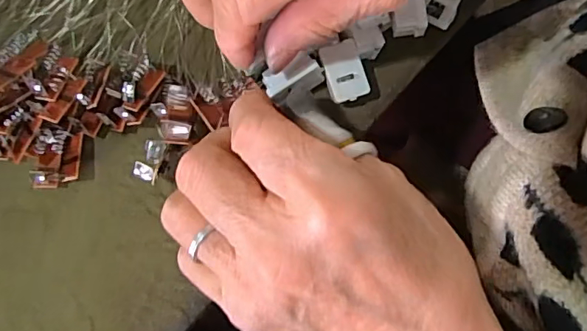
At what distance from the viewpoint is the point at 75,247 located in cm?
21.7

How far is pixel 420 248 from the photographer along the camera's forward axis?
15.9 cm

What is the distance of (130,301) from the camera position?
21.5 centimetres

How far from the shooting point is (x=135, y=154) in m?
0.23

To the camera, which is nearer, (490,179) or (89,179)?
(89,179)

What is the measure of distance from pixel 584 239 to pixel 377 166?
0.13 m

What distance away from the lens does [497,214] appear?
27.1cm

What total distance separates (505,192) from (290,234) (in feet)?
0.53

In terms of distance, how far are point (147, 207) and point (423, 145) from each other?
0.881ft

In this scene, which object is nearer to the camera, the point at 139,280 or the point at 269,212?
the point at 269,212

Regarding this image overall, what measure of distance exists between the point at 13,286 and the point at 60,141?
6.5 centimetres

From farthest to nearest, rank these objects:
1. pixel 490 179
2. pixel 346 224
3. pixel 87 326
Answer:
pixel 490 179 → pixel 87 326 → pixel 346 224

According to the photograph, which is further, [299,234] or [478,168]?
[478,168]

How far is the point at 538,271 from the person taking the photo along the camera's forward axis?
0.24 meters

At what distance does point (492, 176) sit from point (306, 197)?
0.17 meters

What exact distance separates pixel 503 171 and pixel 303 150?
161 mm

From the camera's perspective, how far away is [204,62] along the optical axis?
0.24 metres

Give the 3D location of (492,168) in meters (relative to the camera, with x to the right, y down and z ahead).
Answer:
(0.113, 0.001, 0.283)

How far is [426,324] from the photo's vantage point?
0.526 ft

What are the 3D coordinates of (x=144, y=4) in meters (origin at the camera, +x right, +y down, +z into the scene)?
(-0.073, -0.078, 0.242)

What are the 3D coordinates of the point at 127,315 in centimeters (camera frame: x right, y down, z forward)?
(-7.1, 6.4, 21.3)

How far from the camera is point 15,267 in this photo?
0.21 meters

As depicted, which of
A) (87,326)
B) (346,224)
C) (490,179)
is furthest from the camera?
(490,179)
